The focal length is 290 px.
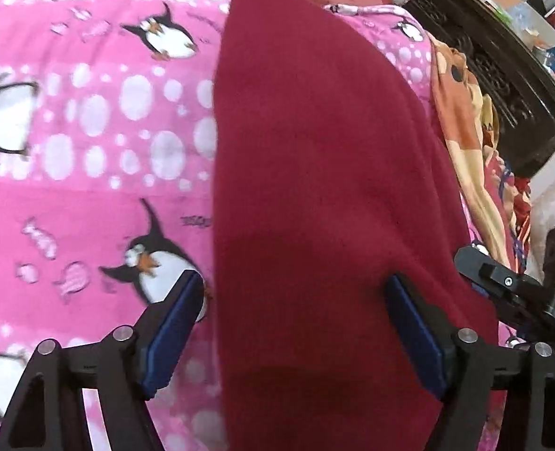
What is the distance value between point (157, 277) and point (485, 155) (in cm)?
55.3

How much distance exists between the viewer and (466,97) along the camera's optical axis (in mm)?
334

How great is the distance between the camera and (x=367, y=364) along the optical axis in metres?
0.106

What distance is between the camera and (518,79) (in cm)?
58.8

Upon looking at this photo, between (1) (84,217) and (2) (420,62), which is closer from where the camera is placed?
(1) (84,217)

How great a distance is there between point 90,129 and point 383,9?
460mm

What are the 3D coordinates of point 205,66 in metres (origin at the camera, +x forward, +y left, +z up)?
(0.142, 0.042, 0.088)

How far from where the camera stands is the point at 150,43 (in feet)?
0.435

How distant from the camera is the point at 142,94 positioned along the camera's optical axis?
0.128 metres

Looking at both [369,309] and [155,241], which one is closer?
[369,309]

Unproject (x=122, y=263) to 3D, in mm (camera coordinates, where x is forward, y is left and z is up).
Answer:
(123, 73, -19)

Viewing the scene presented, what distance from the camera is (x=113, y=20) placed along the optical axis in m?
0.126

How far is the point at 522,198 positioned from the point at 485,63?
24.91 inches

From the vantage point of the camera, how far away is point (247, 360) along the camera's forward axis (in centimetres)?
10.5

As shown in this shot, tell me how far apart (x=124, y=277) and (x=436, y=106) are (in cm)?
40.2

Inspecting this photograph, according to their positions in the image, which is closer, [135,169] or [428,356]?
[428,356]

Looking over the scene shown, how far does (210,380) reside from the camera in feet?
0.406

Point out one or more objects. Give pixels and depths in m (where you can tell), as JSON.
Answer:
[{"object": "pink penguin bedspread", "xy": [61, 142], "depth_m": 0.114}, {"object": "orange patterned blanket", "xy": [467, 123], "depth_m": 0.331}, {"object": "dark red garment", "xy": [325, 189]}, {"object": "dark carved table", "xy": [495, 53], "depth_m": 0.628}]
